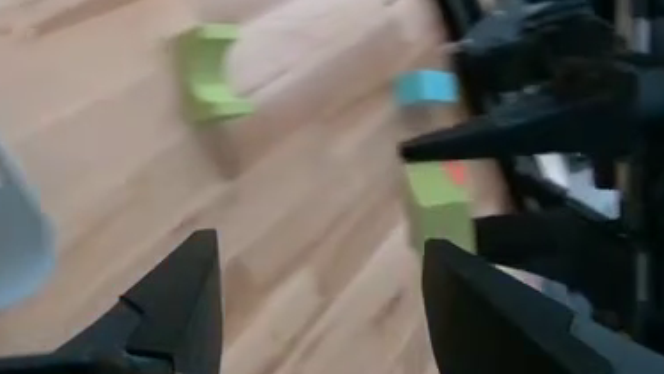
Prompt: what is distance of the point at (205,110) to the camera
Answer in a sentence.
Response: Its depth is about 369 mm.

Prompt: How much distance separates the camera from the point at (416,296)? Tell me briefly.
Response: Roughly 556 mm.

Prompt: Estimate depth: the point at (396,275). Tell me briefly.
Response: Depth: 535 mm.

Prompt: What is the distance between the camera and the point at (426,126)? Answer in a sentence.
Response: The camera is 607 mm from the point at (426,126).

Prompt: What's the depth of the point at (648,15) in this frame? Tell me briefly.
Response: About 194 mm from the camera.

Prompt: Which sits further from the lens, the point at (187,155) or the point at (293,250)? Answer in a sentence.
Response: The point at (293,250) is further away.

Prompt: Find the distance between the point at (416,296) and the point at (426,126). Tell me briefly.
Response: Close to 176 mm.

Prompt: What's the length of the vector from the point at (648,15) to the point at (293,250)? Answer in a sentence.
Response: They're about 299 mm apart.

